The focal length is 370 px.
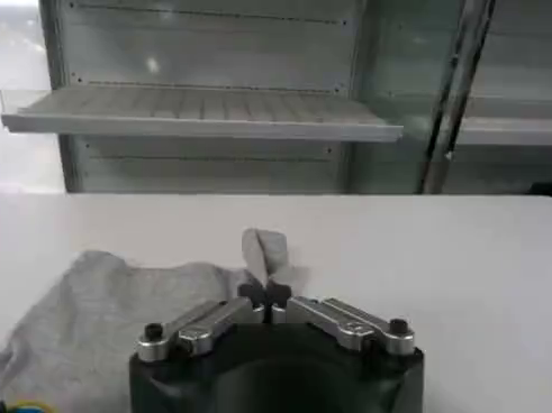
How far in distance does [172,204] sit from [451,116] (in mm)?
624

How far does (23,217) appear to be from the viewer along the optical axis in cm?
48.7

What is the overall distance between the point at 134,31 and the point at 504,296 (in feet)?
3.098

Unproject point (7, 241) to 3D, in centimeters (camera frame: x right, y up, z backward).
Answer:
(-33.1, -4.3, -43.6)

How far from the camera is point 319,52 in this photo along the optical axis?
39.62 inches

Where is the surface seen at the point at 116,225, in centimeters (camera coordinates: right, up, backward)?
(-21.6, -2.5, -49.1)

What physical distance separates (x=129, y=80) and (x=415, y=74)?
2.265 ft

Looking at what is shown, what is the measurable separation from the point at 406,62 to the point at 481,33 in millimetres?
191

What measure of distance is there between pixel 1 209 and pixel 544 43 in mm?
1394

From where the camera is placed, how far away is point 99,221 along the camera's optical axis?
49.3 cm

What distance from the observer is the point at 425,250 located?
493mm

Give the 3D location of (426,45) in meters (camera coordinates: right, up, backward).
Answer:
(0.331, 0.355, -0.843)

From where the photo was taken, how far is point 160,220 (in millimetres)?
508

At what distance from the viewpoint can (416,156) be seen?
2.970ft

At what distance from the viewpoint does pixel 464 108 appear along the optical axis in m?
0.908

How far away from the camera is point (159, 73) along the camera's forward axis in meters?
0.931

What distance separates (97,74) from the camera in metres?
0.900
